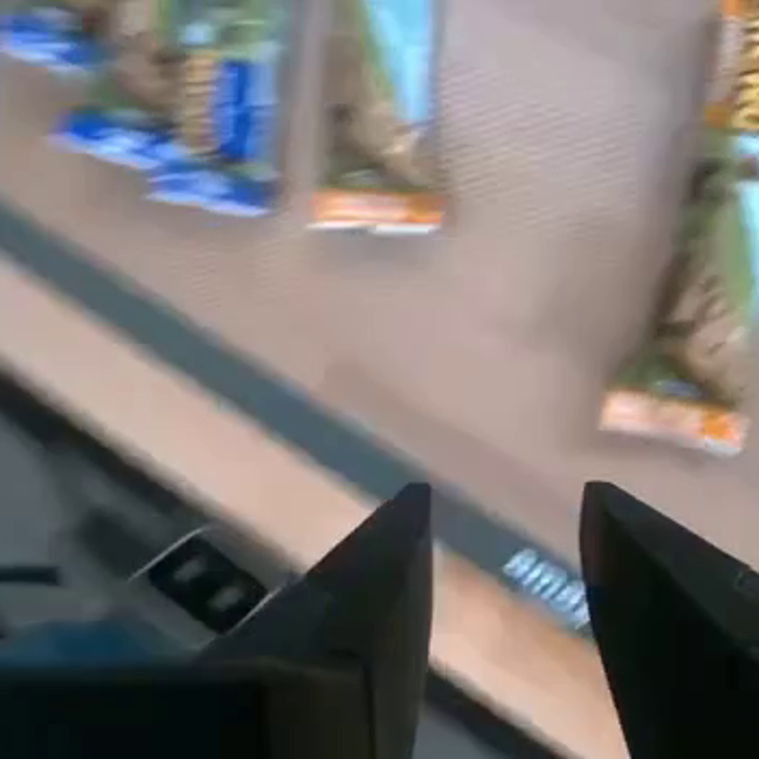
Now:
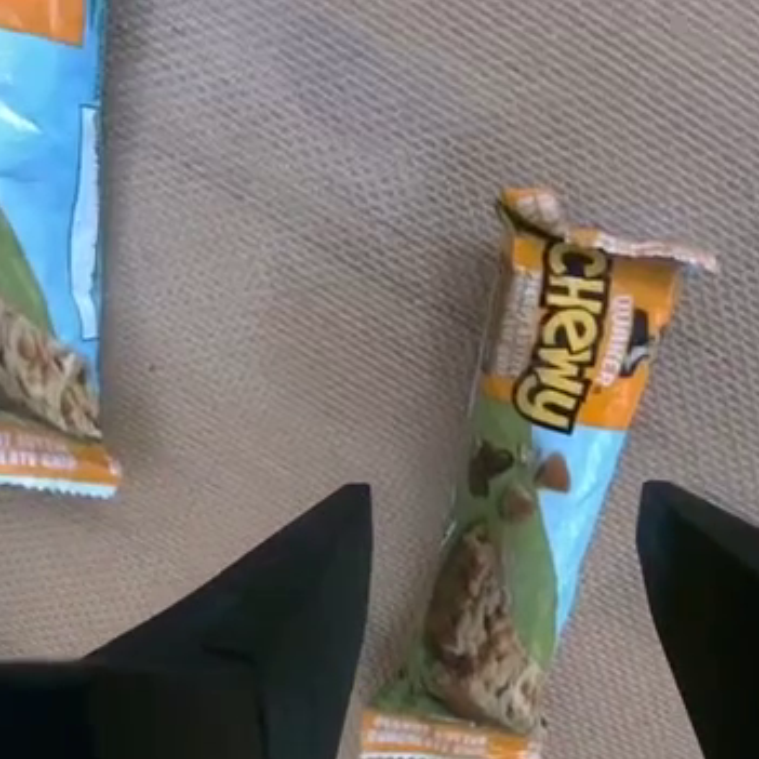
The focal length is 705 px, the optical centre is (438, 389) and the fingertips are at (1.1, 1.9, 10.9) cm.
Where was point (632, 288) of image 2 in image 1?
out of view
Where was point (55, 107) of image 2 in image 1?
out of view
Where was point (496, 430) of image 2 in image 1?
[709, 144]
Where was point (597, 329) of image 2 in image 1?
out of view
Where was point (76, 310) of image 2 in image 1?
[418, 100]
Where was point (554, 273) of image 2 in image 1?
[753, 18]
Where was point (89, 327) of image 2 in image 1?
[425, 112]
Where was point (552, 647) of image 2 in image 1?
[754, 315]
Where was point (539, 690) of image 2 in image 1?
[744, 353]
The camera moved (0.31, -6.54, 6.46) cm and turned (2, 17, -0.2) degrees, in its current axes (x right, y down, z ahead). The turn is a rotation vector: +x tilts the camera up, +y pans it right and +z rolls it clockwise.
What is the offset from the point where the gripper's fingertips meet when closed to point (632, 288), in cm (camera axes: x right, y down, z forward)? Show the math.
In image 1: out of view, so can't triangulate
Depth ≈ 12.7 cm
Right of the camera = (x - centre x) × depth / focal length = (632 - 438) × 12.7 / 705 = 3.5 cm
Down from the camera = (y - centre y) × depth / focal length = (288 - 389) × 12.7 / 705 = -1.8 cm
From the fingertips = (right, down, depth) - fingertips = (3.5, -1.8, 12.7) - (1.1, 1.9, 10.9) = (2.4, -3.7, 1.8) cm
Between the fingers? no
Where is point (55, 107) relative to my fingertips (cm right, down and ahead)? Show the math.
In image 1: out of view, so can't triangulate
Depth ≈ 12.5 cm
Right of the camera = (x - centre x) × depth / focal length = (55 - 438) × 12.5 / 705 = -6.8 cm
Down from the camera = (y - centre y) × depth / focal length = (107 - 389) × 12.5 / 705 = -5.0 cm
From the fingertips = (right, down, depth) - fingertips = (-6.8, -5.0, 12.5) - (1.1, 1.9, 10.9) = (-7.9, -6.9, 1.6) cm
Between the fingers? no
